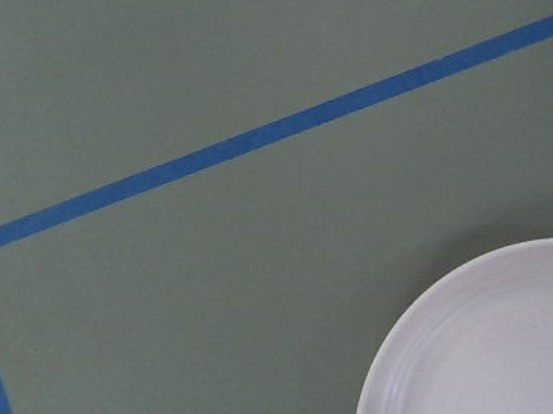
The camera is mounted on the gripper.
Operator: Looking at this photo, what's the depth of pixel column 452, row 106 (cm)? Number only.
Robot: 34.5
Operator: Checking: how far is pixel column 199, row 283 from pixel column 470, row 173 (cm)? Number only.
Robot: 14.8
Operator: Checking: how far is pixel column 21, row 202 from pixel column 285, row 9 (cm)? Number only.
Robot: 16.8
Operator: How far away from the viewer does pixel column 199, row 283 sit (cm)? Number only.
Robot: 36.1
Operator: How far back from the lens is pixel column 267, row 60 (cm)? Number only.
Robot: 36.0
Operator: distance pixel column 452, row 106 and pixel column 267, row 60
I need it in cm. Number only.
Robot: 9.7
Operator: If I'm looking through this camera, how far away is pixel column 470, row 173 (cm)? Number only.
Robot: 34.3
